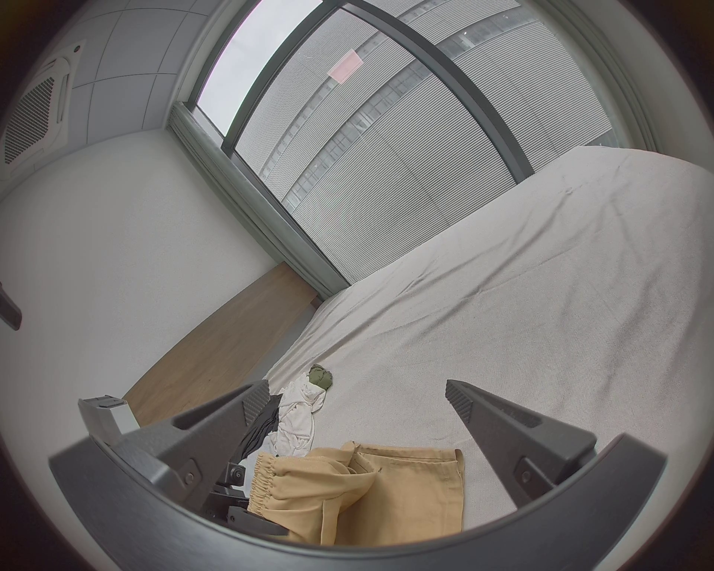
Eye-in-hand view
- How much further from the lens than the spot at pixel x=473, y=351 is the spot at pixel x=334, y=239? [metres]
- Approximately 1.09 meters.
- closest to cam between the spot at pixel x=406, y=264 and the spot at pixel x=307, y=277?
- That would be the spot at pixel x=406, y=264.
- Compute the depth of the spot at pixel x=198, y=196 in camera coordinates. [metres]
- Estimated at 1.19 meters.
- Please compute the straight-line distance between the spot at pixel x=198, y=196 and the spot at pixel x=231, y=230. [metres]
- Just about 0.42 meters.
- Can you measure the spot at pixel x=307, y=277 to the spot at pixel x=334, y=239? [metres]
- Around 0.37 meters.
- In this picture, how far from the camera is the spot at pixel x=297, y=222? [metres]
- Around 1.43 meters.
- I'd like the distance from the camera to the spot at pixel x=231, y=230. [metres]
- The depth is 1.31 meters.
